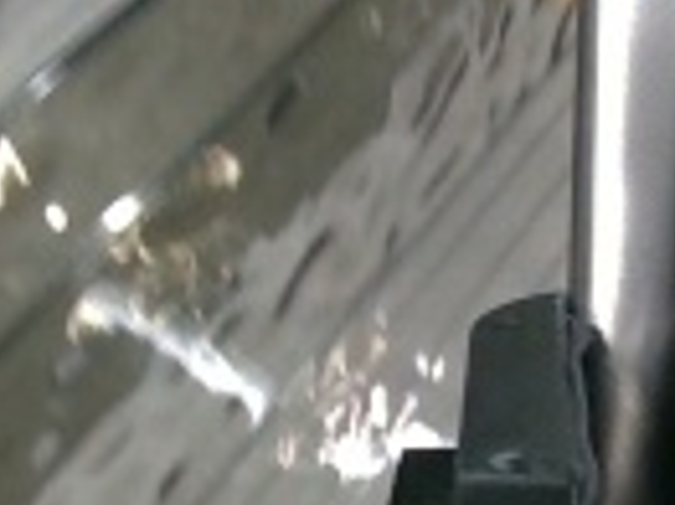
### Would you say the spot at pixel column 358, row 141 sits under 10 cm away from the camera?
nope

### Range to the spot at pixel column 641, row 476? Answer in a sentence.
The camera is 8.9 cm from the spot at pixel column 641, row 476.

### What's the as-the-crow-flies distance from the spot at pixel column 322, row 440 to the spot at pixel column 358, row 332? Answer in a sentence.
It comes to 2.4 cm.

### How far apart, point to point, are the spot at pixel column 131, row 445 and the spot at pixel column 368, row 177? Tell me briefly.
approx 6.5 cm

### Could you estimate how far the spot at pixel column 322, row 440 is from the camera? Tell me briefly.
Roughly 21.2 cm.

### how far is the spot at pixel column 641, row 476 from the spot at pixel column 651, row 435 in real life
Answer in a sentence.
It's about 0.3 cm.

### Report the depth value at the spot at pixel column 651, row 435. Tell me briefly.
Around 8.9 cm.

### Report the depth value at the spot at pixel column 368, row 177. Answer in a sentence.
The depth is 21.1 cm.

